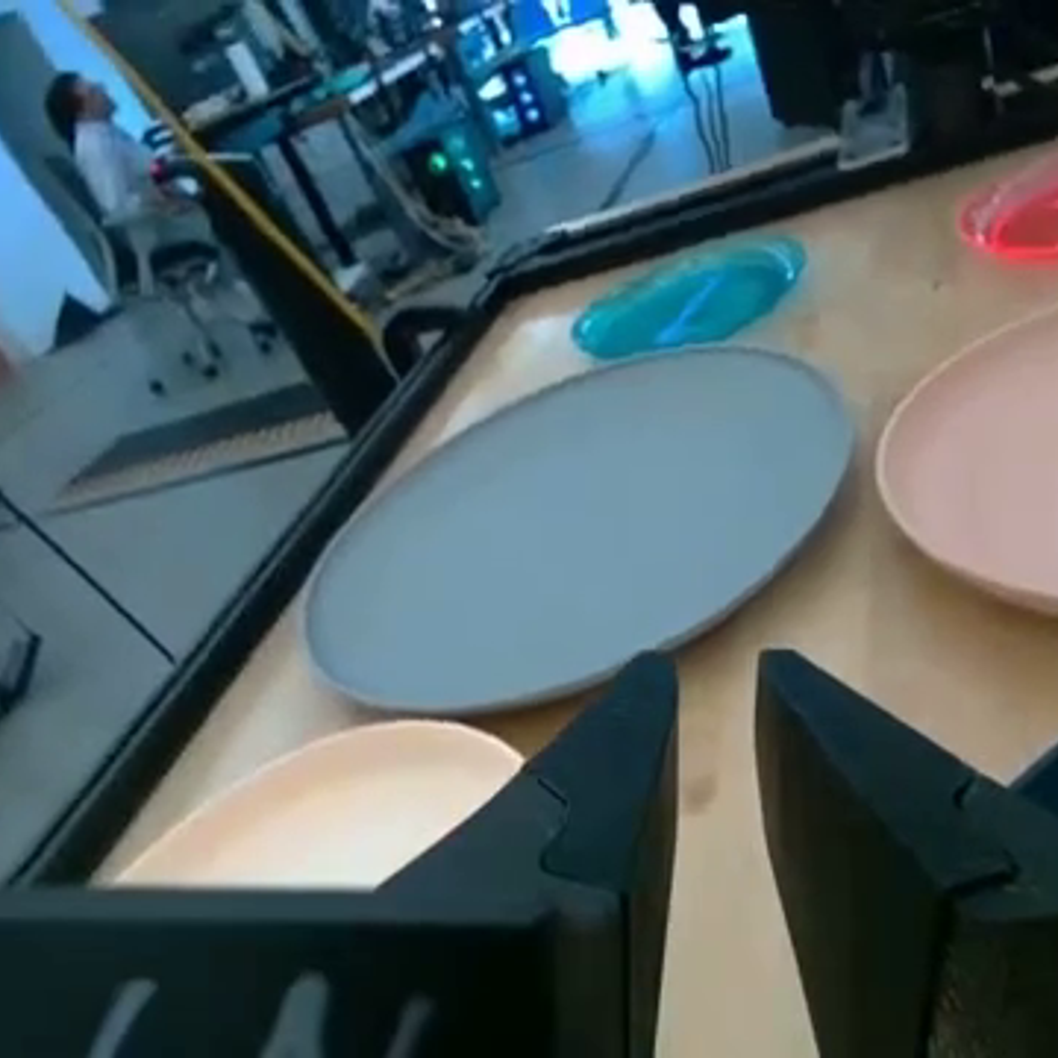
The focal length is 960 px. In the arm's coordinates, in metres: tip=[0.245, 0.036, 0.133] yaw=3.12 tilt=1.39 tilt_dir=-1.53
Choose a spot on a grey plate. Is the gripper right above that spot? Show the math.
Grey plate: at (603, 515)
Spot straight below the gripper: below the image
Gap right in the image: about -0.075 m
Gap up in the image: about 0.299 m
Image right, in the arm's axes = (cos(yaw), sin(yaw)) = (cos(3.12), sin(3.12)) = (-1.000, 0.022)
Image up, in the arm's axes = (-sin(yaw), cos(yaw)) = (-0.022, -1.000)
Move = gap right * image right + gap up * image up = -0.075 * (-1.000, 0.022) + 0.299 * (-0.022, -1.000) = (0.068, -0.301) m
Target = tip + move = (0.245, 0.036) + (0.068, -0.301) = (0.313, -0.265) m
Distance to move = sqrt(0.068^2 + (-0.301)^2) = 0.309 m
Lined up (within 0.02 m)? 0.309 >= 0.02, so no
